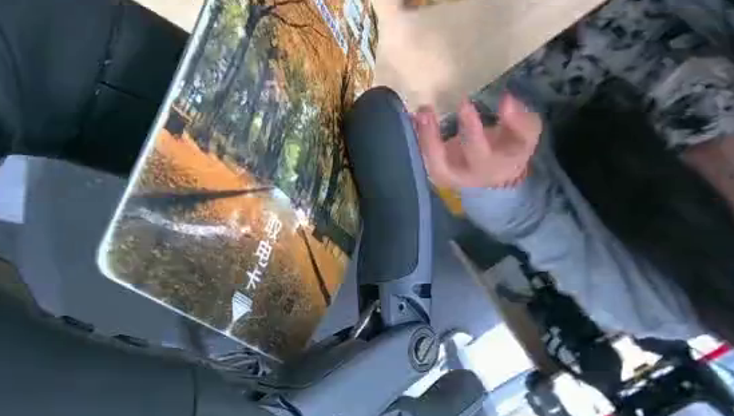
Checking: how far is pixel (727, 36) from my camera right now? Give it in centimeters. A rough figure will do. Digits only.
64
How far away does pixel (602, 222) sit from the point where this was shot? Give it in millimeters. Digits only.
702
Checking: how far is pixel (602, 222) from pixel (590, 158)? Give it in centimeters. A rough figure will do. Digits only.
8
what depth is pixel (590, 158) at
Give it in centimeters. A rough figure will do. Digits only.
72
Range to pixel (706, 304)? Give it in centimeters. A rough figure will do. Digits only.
60
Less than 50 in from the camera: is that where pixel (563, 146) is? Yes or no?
yes
